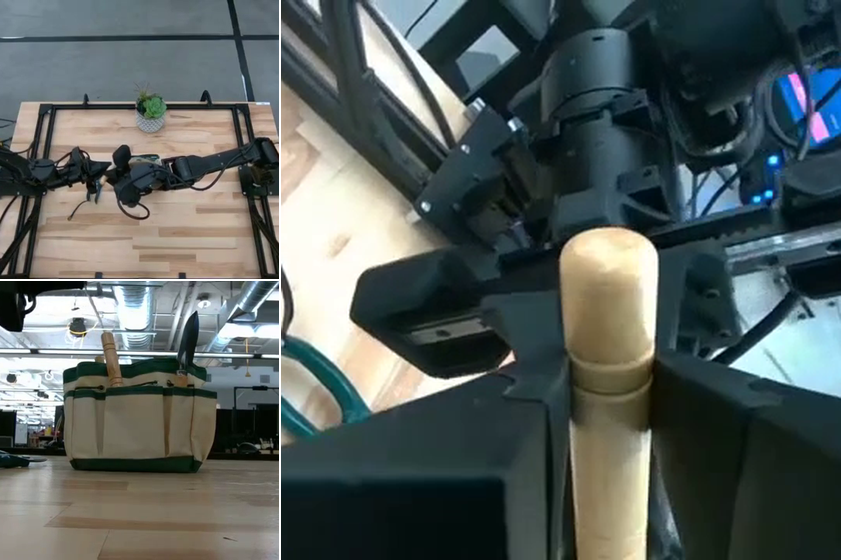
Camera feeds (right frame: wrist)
Q1. Is the surface at column 656, row 108 or the light wooden trowel handle @ column 606, row 374 the nearer one?
A1. The light wooden trowel handle @ column 606, row 374.

Q2. camera to the surface at column 766, row 48 longer than camera to the surface at column 603, row 255?
A2. Yes.

Q3. camera to the surface at column 520, row 164 distance pls
Answer in centimetres. Round it. Write numbers in words.
A3. Forty-six centimetres.

Q4. Let me know the depth of the surface at column 757, row 265. Answer in centimetres. Round it. Write numbers in words.
A4. Sixteen centimetres.

Q5. Let me know the depth of the surface at column 445, row 353. Answer in centimetres. Round it. Write numbers in words.
A5. Twenty centimetres.

Q6. Please report the distance between the lens and the surface at column 634, row 155. Answer in centimetres. Round it. Write numbers in words.
A6. Eighteen centimetres.

